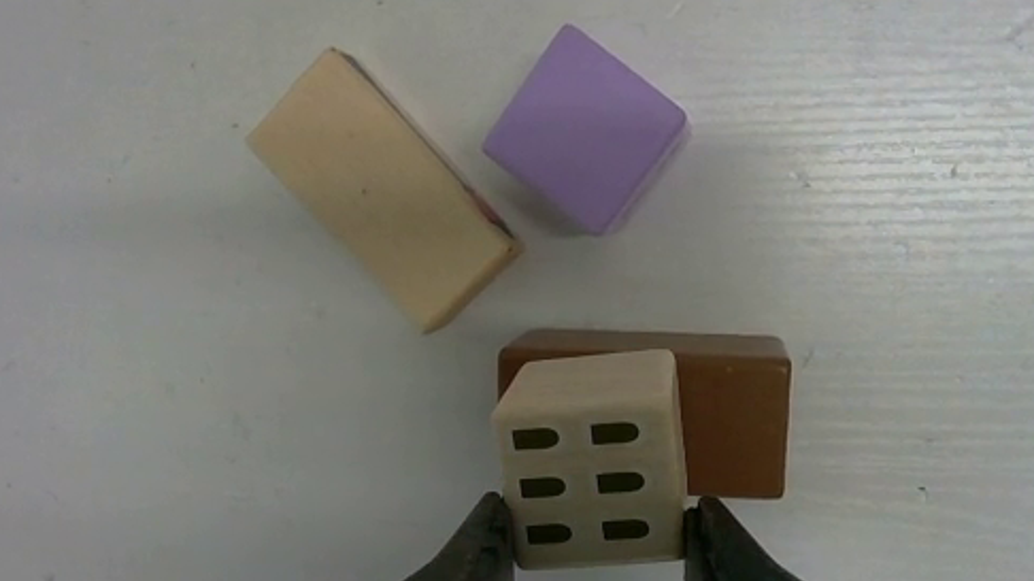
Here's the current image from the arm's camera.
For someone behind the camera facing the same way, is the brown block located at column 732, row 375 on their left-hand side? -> No
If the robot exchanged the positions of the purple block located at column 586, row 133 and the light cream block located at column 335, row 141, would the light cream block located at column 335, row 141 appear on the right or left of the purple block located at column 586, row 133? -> Right
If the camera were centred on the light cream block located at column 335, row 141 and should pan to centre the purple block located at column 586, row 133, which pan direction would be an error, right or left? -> Left
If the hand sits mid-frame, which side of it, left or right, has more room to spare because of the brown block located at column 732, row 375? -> Left
